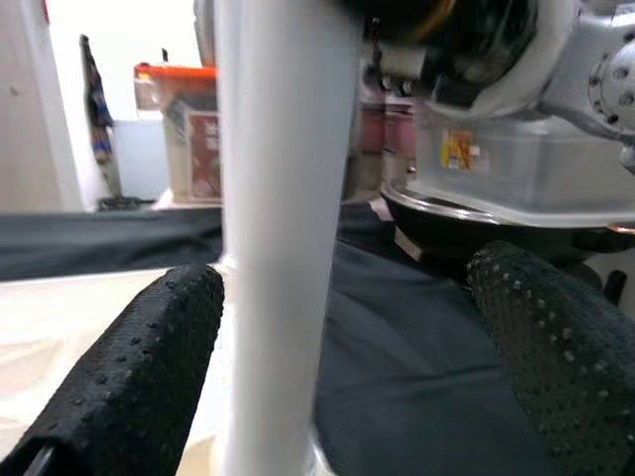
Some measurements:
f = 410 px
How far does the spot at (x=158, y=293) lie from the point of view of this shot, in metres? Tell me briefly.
Around 0.08 metres.
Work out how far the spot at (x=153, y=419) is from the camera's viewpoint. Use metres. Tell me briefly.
Roughly 0.06 metres from the viewpoint.
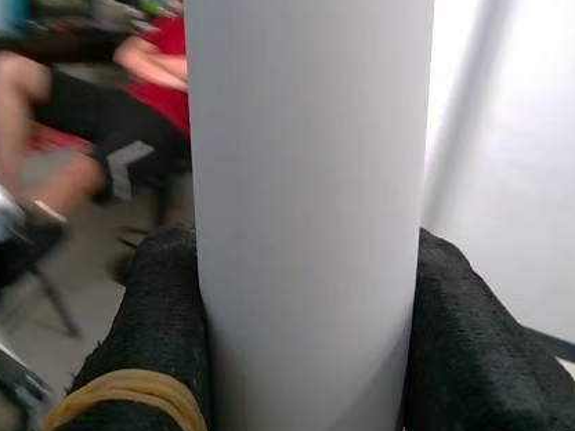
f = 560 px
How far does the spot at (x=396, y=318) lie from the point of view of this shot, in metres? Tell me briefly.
Around 0.07 metres.
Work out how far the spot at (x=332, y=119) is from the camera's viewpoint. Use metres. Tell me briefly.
Roughly 0.06 metres from the viewpoint.
